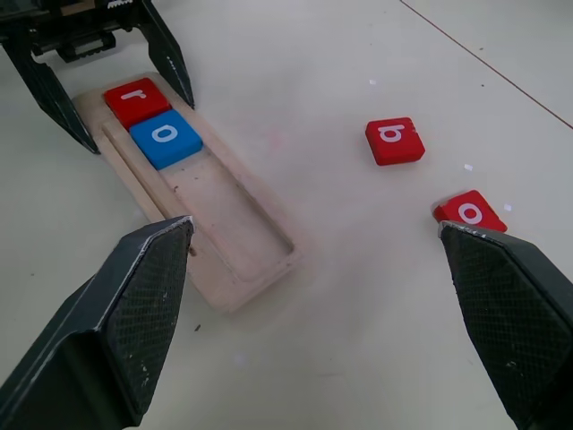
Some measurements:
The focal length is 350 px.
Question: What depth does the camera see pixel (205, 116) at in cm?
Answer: I'd estimate 23.4cm.

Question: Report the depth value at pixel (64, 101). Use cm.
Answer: The depth is 19.5cm.

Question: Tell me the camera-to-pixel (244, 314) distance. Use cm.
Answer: Close to 17.1cm.

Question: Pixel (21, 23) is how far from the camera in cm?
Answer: It's 18.3cm away.

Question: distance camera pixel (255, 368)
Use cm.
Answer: That's 15.9cm.

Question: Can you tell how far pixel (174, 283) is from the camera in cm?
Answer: I'd say 8.6cm.

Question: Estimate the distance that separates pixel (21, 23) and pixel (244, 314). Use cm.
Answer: Estimated: 19.1cm.

